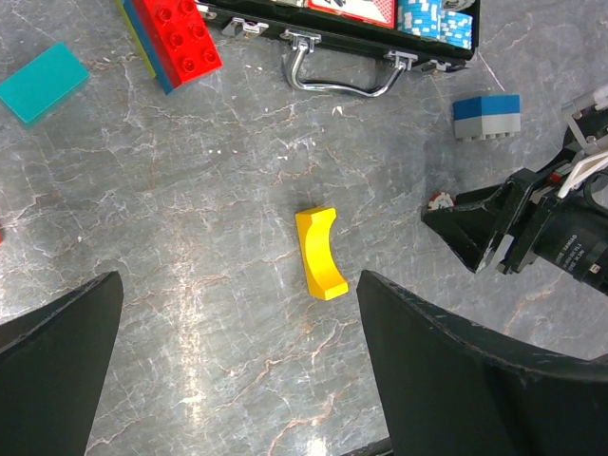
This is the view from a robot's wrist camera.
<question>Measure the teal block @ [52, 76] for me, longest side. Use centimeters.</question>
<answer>4.9 centimetres</answer>
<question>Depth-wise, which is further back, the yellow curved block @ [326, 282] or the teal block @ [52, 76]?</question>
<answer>the yellow curved block</answer>
